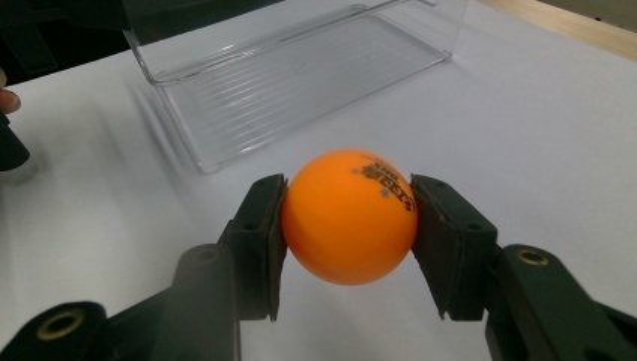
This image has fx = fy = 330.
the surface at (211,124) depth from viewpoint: 26.9cm.
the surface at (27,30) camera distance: 18.5cm.
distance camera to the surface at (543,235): 18.5cm.
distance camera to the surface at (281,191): 9.5cm.
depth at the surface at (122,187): 23.2cm.
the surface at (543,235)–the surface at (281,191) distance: 16.8cm.
